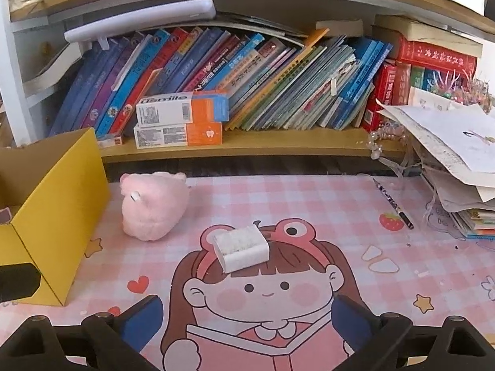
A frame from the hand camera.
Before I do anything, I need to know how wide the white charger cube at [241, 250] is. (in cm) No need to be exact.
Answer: 5 centimetres.
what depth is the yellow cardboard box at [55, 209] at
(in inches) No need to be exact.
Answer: 11 inches.
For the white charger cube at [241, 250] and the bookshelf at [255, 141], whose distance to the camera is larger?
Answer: The bookshelf.
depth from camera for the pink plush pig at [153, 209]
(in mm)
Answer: 315 millimetres.
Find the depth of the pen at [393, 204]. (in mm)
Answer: 405 millimetres.
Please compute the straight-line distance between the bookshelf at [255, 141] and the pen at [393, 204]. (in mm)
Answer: 241 millimetres.
